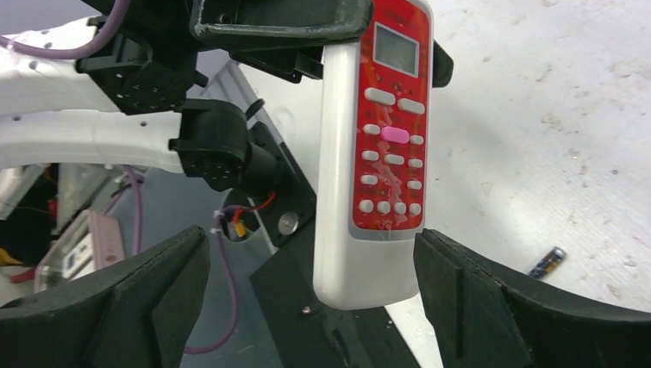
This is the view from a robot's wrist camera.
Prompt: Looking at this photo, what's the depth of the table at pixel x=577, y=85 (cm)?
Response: 33.4 cm, roughly.

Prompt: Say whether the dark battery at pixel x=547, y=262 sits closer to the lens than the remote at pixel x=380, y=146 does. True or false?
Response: false

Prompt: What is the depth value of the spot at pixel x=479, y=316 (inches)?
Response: Around 3.6 in.

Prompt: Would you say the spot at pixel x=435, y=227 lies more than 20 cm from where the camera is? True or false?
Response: true

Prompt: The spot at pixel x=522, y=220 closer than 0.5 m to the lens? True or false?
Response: true

